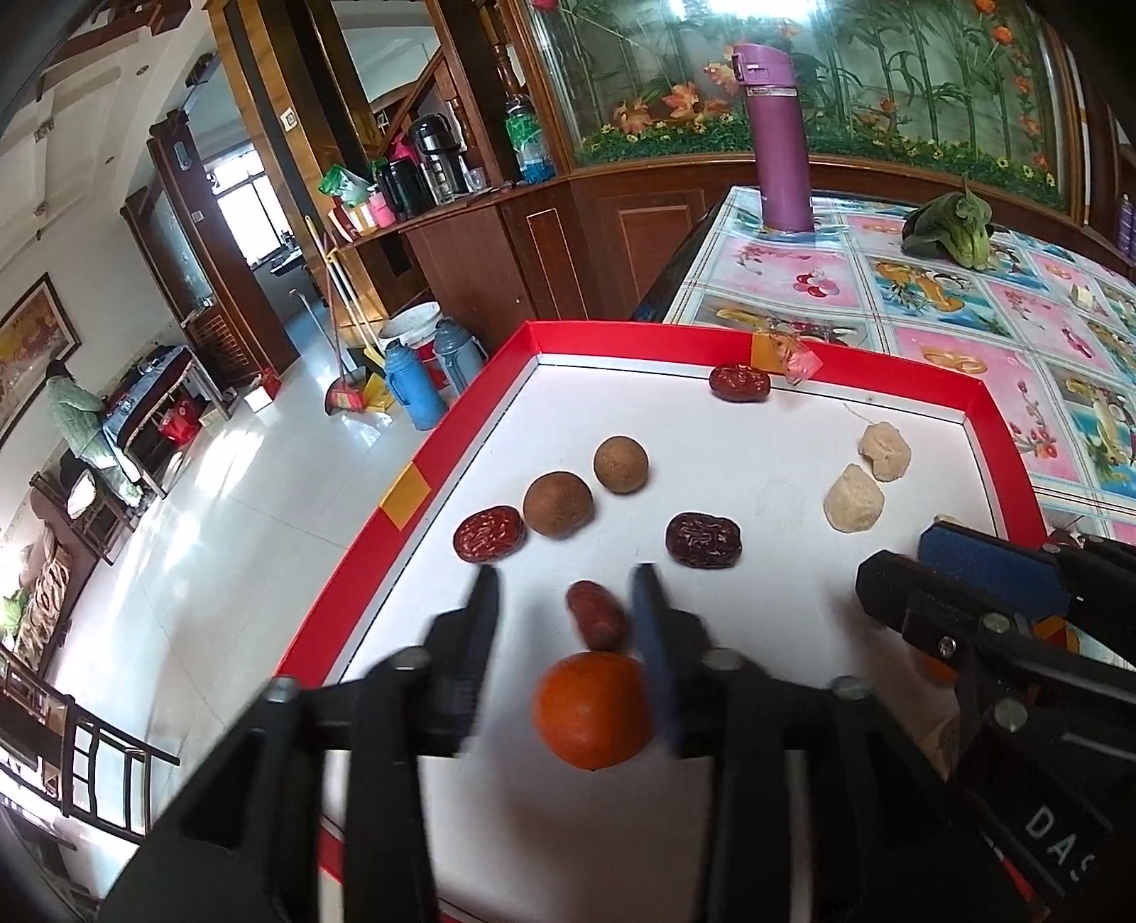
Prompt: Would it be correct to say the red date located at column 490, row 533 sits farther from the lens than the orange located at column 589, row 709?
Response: Yes

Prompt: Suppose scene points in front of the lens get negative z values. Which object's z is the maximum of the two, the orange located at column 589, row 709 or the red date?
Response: The orange

